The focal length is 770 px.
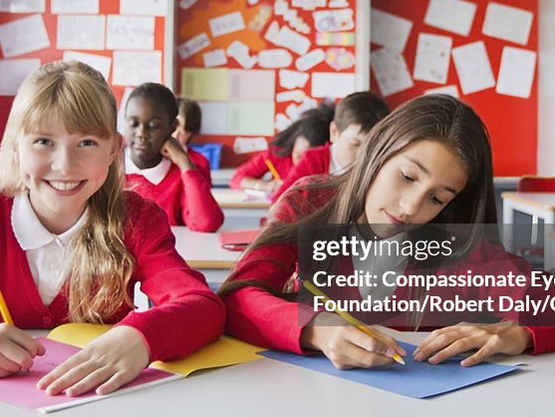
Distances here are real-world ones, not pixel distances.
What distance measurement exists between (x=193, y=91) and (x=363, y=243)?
3939 millimetres

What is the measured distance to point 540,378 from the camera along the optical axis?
0.98 m

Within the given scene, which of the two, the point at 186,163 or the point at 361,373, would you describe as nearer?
the point at 361,373

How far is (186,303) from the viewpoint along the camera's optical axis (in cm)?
103

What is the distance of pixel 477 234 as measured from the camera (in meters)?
1.37

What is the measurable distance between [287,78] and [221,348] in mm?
4314

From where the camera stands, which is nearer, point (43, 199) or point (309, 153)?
point (43, 199)

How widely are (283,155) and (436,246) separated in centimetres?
270

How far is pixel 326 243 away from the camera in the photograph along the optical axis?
1.36 metres

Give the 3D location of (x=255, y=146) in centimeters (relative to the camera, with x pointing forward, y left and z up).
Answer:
(525, 15, 42)

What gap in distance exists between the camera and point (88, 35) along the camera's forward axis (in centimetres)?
505

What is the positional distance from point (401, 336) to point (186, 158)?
5.17 feet

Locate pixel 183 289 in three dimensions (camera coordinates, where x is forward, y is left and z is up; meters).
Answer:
(1.13, 0.14, -0.12)

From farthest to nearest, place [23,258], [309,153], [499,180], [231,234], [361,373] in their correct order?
1. [499,180]
2. [309,153]
3. [231,234]
4. [23,258]
5. [361,373]

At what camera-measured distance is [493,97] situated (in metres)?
5.44

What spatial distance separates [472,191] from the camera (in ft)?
4.51

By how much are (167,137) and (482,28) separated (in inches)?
133

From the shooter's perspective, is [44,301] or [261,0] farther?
[261,0]

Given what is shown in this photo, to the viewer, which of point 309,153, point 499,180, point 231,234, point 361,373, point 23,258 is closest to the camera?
point 361,373

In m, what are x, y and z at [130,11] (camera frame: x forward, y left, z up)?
(5.02, 0.98, 1.31)

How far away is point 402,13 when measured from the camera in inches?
209

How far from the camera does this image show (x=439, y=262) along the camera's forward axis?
1.42m

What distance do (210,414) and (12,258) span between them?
1.79ft
